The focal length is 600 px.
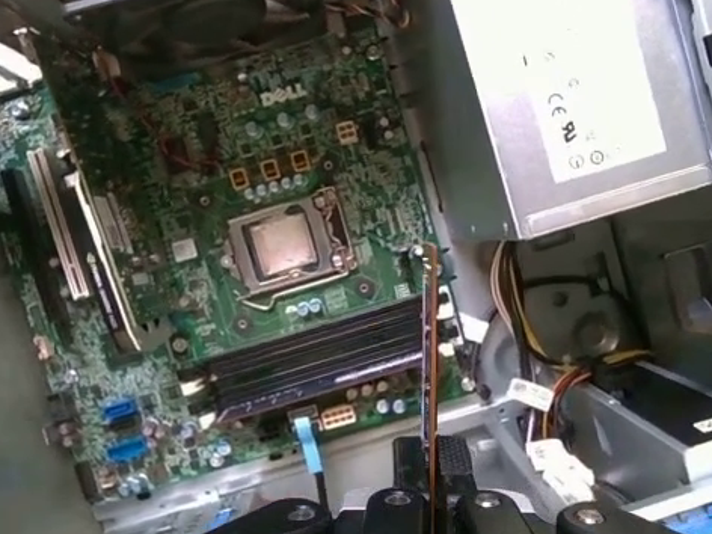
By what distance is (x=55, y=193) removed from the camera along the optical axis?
33.9cm

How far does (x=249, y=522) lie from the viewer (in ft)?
0.35

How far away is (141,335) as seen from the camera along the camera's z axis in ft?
0.96

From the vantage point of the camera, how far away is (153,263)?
327 millimetres

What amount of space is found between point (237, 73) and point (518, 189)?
0.21m

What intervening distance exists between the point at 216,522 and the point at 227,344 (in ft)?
0.33

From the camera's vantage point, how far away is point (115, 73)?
32.8cm

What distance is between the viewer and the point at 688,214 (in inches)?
10.01

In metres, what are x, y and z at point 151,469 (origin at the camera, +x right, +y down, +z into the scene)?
(-0.121, 0.120, 0.355)

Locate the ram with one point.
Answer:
(427, 346)

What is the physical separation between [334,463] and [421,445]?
23.7 centimetres

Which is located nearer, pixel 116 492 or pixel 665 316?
pixel 665 316

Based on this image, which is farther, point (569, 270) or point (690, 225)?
point (569, 270)

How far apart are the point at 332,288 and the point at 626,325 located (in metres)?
0.18

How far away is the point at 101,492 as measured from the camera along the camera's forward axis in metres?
0.36

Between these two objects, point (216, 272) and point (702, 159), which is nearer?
point (702, 159)

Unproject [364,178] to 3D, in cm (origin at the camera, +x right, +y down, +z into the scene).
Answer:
(0.5, -5.2, 35.2)

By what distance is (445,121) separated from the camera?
278 mm
